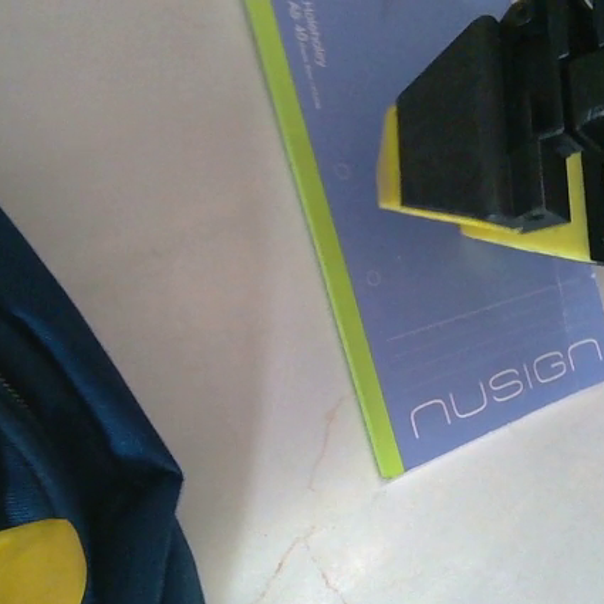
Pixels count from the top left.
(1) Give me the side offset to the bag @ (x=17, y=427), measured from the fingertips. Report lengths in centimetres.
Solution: Left 7.6 cm
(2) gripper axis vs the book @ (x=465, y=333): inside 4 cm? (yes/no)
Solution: No
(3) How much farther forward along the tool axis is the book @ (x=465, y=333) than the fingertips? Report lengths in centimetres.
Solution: 16.7 cm
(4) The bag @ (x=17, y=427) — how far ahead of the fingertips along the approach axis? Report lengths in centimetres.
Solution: 3.6 cm
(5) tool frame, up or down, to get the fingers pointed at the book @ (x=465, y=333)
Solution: Down
